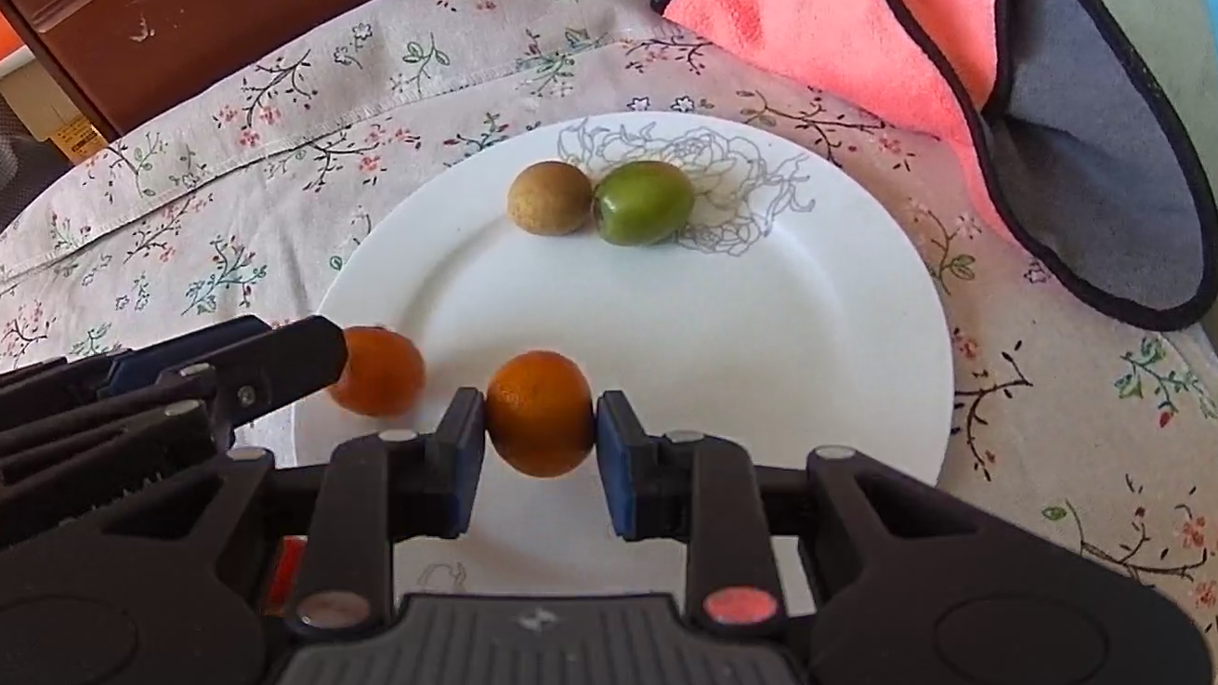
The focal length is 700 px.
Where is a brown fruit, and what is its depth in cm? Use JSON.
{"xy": [550, 198], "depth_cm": 23.3}
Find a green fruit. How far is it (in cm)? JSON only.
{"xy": [643, 203], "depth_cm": 22.3}
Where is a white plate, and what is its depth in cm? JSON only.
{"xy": [731, 316], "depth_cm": 21.2}
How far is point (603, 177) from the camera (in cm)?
23.1
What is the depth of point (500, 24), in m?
0.318
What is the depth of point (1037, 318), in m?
0.180
